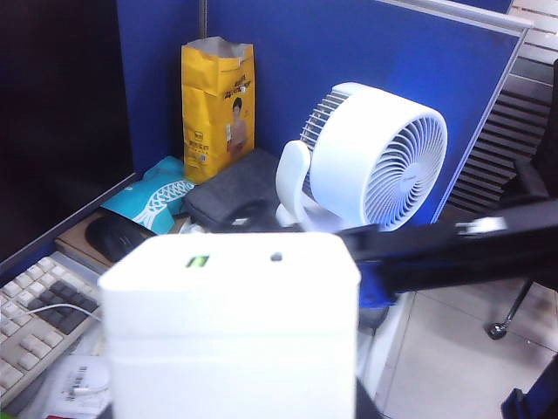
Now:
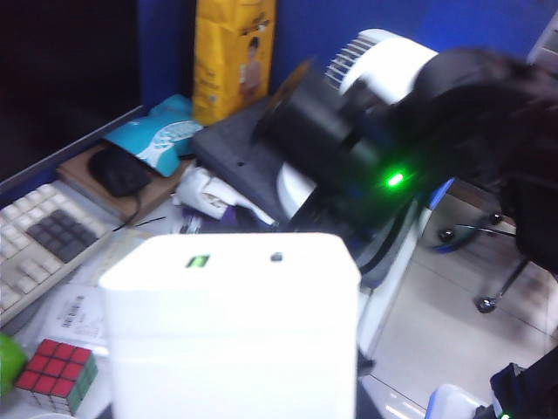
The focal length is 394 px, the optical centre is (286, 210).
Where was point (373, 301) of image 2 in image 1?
[377, 342]
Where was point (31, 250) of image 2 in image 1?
[32, 325]
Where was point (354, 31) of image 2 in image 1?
[328, 87]
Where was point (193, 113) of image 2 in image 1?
[185, 173]
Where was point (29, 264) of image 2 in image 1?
[30, 339]
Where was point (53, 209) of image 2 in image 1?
[53, 281]
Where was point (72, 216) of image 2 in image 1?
[72, 286]
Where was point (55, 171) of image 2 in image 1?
[54, 243]
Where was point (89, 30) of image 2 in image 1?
[80, 112]
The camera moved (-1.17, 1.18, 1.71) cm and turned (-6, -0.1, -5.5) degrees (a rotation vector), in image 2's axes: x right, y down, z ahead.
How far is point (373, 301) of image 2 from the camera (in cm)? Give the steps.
In image 1: (377, 342)
Lens distortion: small
With the camera's turn undone = (377, 342) rotated by (6, 0.1, 5.5) degrees = (364, 305)
Parallax in x = 364 − 373 = -9 px, too small to triangulate
Depth by eye ≈ 67.2 cm
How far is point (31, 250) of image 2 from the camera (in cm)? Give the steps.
In image 1: (32, 325)
Lens distortion: small
With the camera's turn undone = (32, 325) rotated by (6, 0.1, 5.5) degrees = (31, 257)
Parallax in y = 257 − 250 = 7 px, too small to triangulate
Depth by eye ≈ 55.8 cm
